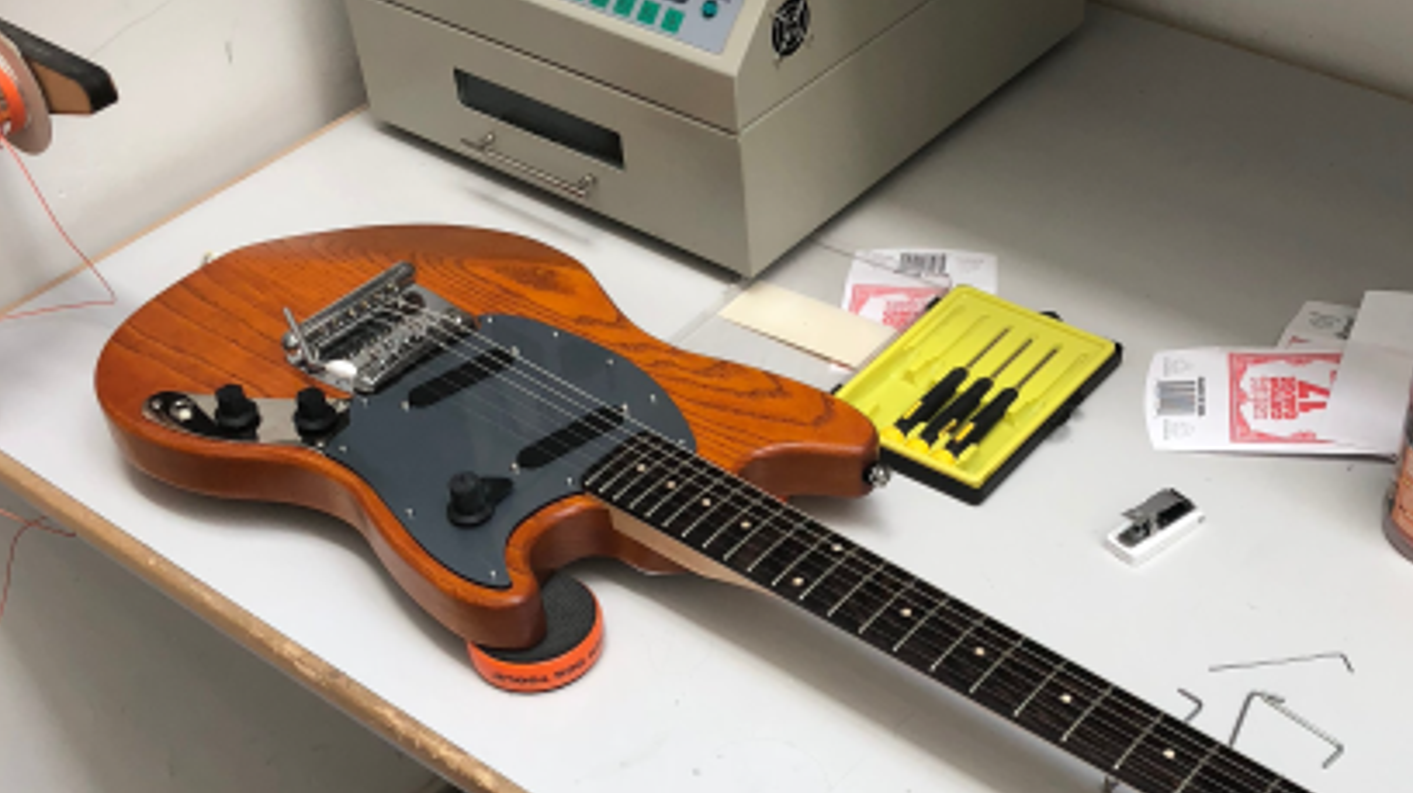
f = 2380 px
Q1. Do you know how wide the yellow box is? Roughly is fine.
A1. 0.1 meters

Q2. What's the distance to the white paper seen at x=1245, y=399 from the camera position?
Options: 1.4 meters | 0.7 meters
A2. 1.4 meters

